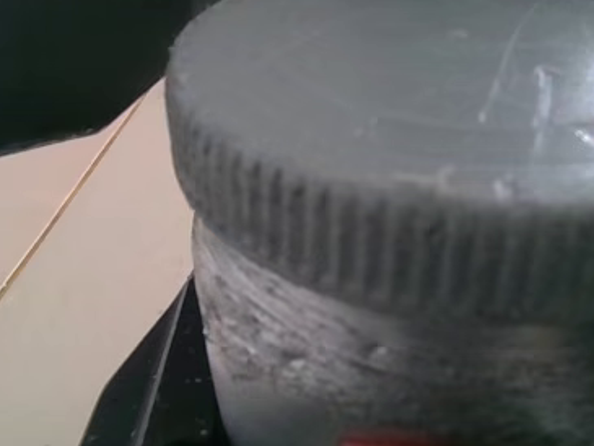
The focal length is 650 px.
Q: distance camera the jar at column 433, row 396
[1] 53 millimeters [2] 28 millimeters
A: 1
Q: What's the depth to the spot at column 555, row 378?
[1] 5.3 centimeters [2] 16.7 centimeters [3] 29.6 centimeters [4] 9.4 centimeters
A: 1
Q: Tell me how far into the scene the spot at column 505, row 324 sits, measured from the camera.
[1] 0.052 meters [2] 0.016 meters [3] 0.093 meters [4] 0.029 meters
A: 1
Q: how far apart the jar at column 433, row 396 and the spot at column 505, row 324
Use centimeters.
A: 0.8 centimeters
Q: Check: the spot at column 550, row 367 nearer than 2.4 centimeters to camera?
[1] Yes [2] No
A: 2
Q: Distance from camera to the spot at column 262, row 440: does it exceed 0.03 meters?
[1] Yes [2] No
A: 1
